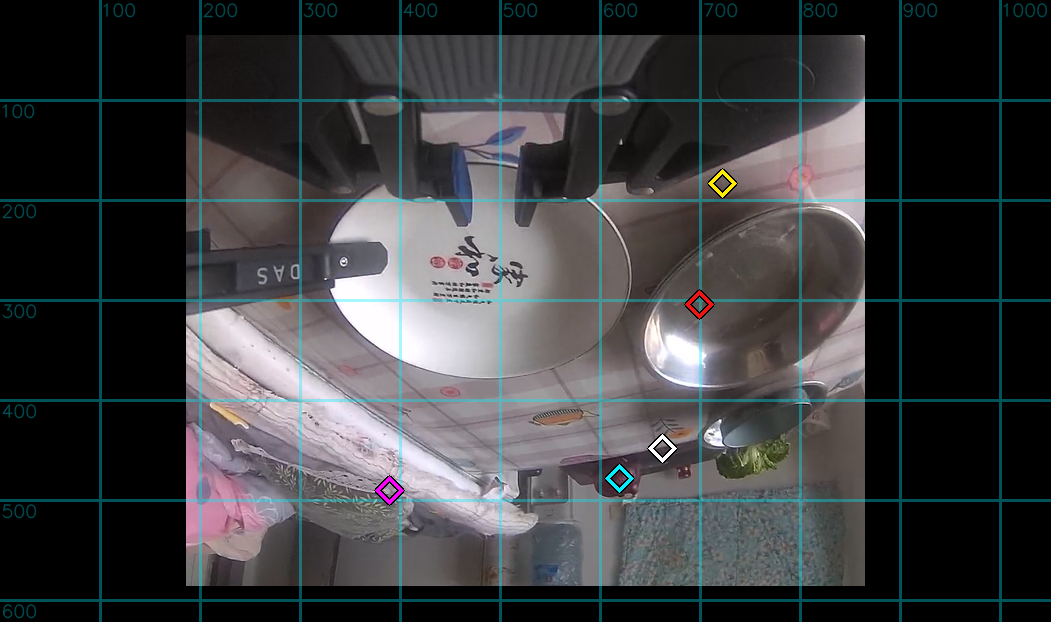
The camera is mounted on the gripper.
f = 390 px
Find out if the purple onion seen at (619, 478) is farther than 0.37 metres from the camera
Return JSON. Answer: {"answer": true}
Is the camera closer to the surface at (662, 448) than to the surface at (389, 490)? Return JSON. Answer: {"answer": false}
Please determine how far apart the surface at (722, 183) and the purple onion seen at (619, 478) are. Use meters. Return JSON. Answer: {"answer_m": 0.602}
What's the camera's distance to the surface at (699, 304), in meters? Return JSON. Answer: {"answer_m": 0.279}
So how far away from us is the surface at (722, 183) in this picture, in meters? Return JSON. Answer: {"answer_m": 0.199}
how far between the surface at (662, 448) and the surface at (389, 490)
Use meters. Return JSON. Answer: {"answer_m": 0.515}
